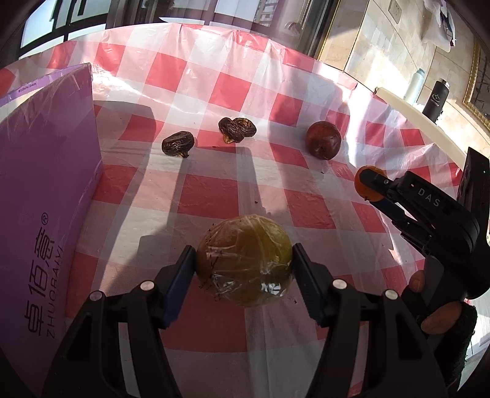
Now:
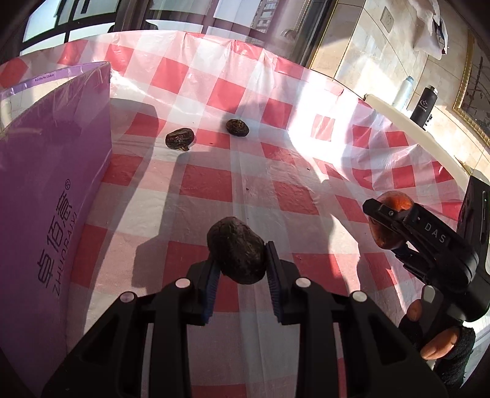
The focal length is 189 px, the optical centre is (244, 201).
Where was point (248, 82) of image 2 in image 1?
[253, 76]
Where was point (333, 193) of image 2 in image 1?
[349, 199]
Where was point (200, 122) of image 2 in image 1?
[202, 121]
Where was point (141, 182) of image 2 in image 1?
[136, 199]
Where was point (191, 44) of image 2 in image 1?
[189, 36]
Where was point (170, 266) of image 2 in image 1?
hidden
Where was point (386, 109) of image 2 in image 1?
[399, 104]
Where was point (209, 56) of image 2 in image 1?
[209, 49]
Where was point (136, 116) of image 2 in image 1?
[131, 119]
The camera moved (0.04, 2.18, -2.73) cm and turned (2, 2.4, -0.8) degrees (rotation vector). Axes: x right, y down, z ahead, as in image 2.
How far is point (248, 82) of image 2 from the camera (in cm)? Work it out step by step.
Match in image 1: (253, 76)
Lens distortion: too large to triangulate
Depth by eye ~ 28.7 cm
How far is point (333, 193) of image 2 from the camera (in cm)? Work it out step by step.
Match in image 1: (349, 199)
Lens distortion: too large to triangulate
Depth by eye ~ 28.1 cm
